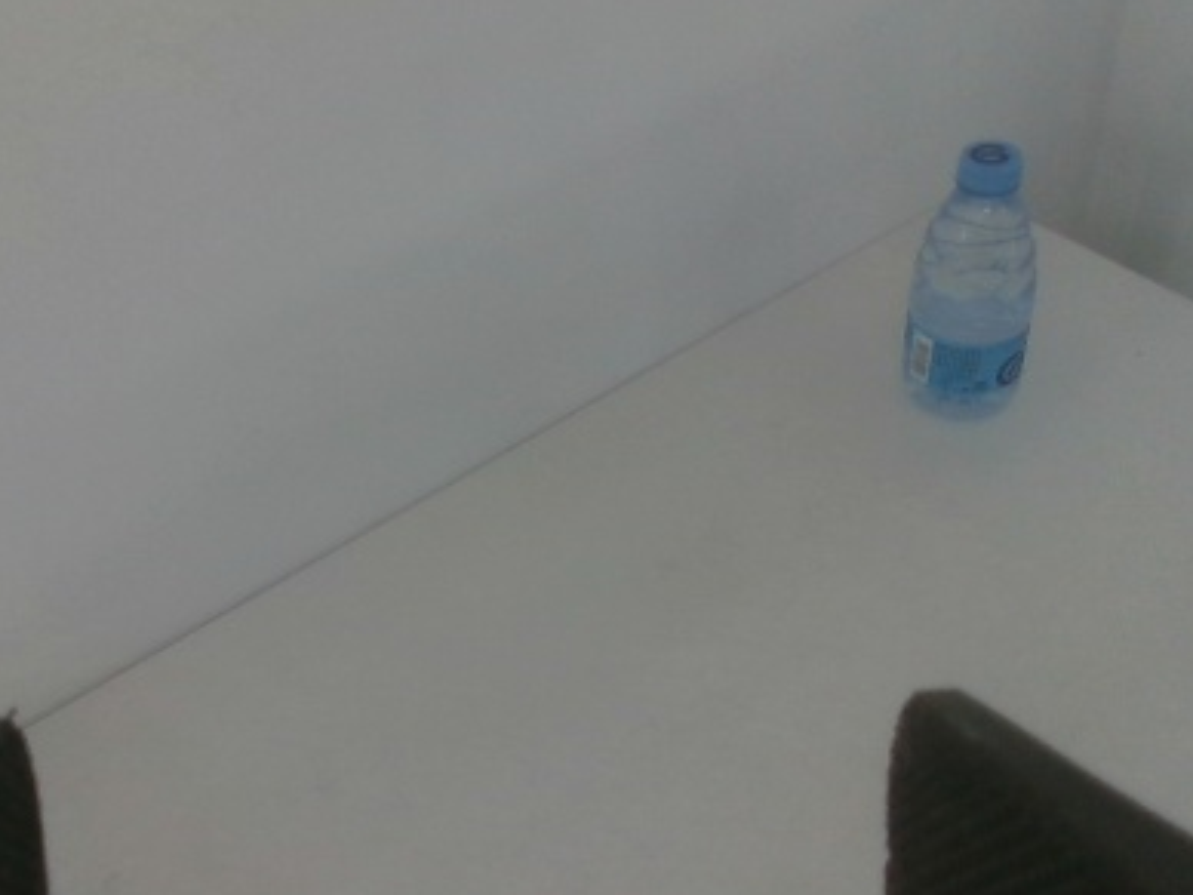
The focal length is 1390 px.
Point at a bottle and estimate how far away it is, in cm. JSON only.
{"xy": [976, 281], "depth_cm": 74.6}
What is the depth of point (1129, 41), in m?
0.978
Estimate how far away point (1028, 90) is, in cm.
94.2
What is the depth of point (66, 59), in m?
0.559
